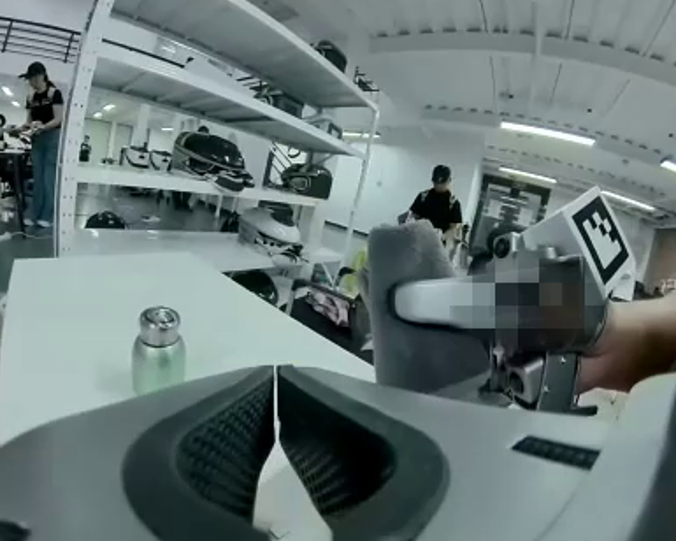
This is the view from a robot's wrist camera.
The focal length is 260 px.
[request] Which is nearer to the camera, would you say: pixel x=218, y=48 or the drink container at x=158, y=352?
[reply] drink container at x=158, y=352
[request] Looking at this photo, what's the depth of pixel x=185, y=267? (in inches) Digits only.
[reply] 30.1
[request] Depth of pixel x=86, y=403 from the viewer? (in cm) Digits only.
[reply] 23.9
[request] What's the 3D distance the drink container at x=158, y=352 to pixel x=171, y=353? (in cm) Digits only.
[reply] 1.7
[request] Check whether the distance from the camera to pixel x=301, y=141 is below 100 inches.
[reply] Yes
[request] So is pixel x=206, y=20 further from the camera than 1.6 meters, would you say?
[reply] No
